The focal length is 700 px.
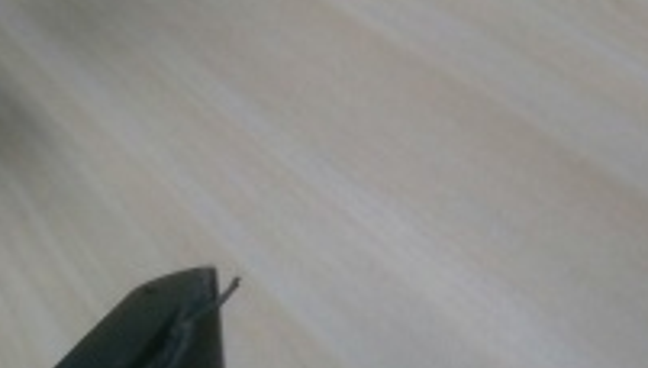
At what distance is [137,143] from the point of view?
21.4 cm

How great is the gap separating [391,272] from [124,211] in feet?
0.261

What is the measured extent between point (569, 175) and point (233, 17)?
0.124 m

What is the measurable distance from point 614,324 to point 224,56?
0.143 meters

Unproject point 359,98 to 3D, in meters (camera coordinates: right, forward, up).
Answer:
(0.010, 0.203, 0.024)

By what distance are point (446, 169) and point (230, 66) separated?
3.19 inches

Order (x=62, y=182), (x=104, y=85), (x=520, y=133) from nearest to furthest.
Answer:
(x=520, y=133), (x=62, y=182), (x=104, y=85)

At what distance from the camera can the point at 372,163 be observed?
0.187 m

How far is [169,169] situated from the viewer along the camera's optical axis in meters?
0.205

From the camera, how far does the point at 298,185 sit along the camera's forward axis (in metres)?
0.189

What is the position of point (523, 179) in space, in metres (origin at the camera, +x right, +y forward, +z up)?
(0.050, 0.172, 0.001)

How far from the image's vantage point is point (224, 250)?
0.598 feet

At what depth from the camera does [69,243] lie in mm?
197

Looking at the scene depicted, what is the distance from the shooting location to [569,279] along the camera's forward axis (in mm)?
152

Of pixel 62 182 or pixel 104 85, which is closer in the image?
pixel 62 182

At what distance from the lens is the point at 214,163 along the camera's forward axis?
201 mm

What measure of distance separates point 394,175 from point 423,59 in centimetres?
4.2

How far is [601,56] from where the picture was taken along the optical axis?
190 mm

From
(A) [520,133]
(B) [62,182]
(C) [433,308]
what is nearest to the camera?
(C) [433,308]

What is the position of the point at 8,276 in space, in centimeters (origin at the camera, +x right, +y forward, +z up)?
(-8.4, 19.5, -2.5)

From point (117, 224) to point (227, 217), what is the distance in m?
0.032

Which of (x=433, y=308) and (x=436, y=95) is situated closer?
(x=433, y=308)

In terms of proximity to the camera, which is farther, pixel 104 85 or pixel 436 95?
pixel 104 85
